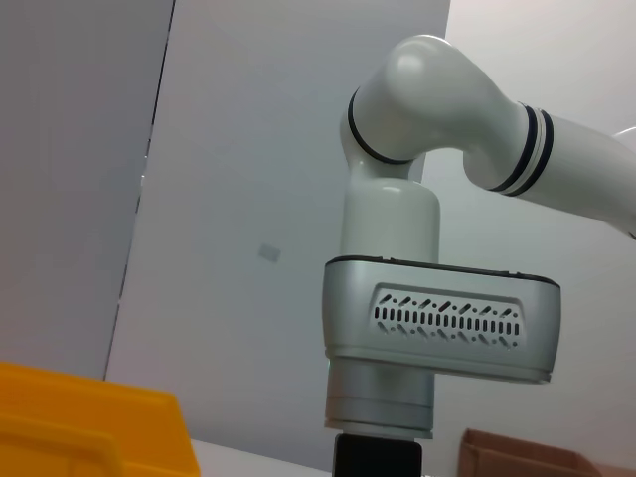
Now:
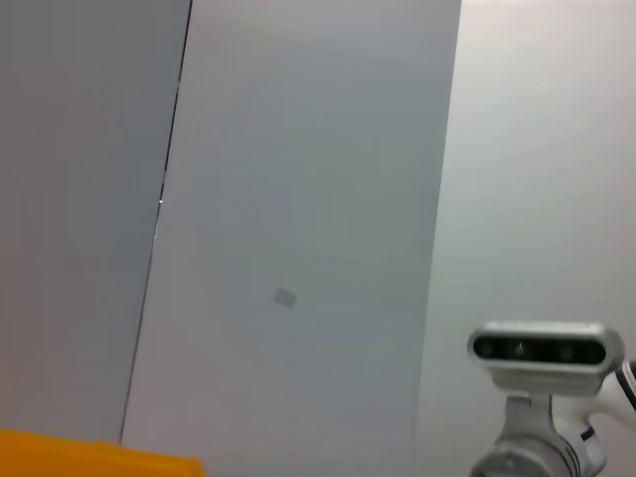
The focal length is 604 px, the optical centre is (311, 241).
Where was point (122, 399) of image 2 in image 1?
[103, 345]
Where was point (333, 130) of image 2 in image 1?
[320, 87]
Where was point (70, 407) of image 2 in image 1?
[50, 349]
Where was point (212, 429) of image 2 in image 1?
[191, 377]
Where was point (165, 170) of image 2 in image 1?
[151, 120]
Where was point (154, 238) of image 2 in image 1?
[138, 188]
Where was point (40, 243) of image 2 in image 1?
[22, 185]
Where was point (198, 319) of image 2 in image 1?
[180, 270]
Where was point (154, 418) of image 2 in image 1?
[134, 365]
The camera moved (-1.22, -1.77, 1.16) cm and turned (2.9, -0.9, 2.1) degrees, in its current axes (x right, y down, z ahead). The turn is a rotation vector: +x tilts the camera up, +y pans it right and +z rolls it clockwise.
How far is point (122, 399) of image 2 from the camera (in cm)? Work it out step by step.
Same point in image 1: (103, 345)
Lens distortion: small
Without the rotation = (103, 345) rotated by (-2.9, 0.9, -2.1) degrees = (116, 384)
Disparity in y = 384 − 399 = -15 px
Pixels from centre = 384 − 241 = 143 px
Depth = (focal length × move down − pixels from centre × move ahead) ÷ disparity = (604 × (-1.77) − 143 × 1.16) ÷ (-15) = (-1069.08 − 165.88) ÷ (-15) = -1234.96 ÷ (-15) = 82.3 cm
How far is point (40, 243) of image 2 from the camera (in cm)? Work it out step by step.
Same point in image 1: (22, 185)
Lens distortion: small
Without the rotation = (22, 185) rotated by (-2.9, 0.9, -2.1) degrees = (33, 226)
Disparity in y = 226 − 243 = -17 px
Pixels from centre = 226 − 241 = -15 px
Depth = (focal length × move down − pixels from centre × move ahead) ÷ disparity = (604 × (-1.77) − (-15) × 1.16) ÷ (-17) = (-1069.08 − (-17.4)) ÷ (-17) = -1051.68 ÷ (-17) = 61.9 cm
